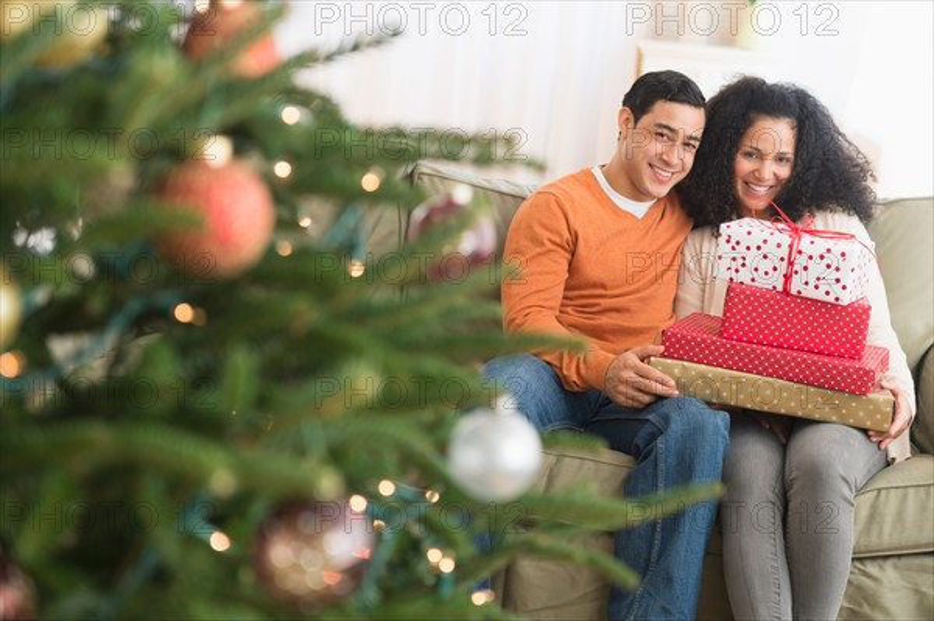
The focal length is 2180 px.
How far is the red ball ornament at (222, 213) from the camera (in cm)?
180.7
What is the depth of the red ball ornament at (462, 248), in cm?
258.9
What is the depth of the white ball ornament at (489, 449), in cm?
197.4
